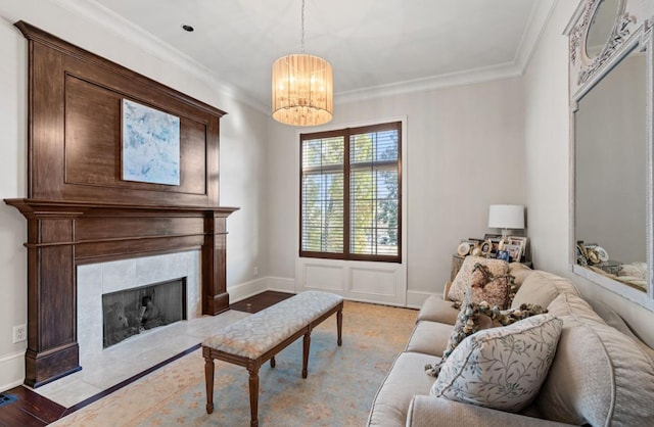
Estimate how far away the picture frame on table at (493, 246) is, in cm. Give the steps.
Edges: (492, 234), (492, 256)
Actual size ~ 25.4 cm
Size in pixels = 256 - 234 = 22 px
Focal length ~ 300 px
Distance from the camera = focal length * actual size / size in pixels = 300 * 25.4 / 22 = 346.4 cm
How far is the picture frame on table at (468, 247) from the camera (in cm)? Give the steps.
Edges: (457, 247), (484, 241)
Actual size ~ 32.4 cm
Size in pixels = sqrt((484 - 457)**2 + (247 - 241)**2) = 28 px
Distance from the camera = focal length * actual size / size in pixels = 300 * 32.4 / 28 = 347.1 cm
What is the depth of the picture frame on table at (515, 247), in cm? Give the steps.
Edges: (516, 236), (516, 261)
Actual size ~ 26.5 cm
Size in pixels = 261 - 236 = 25 px
Distance from the camera = focal length * actual size / size in pixels = 300 * 26.5 / 25 = 318.0 cm
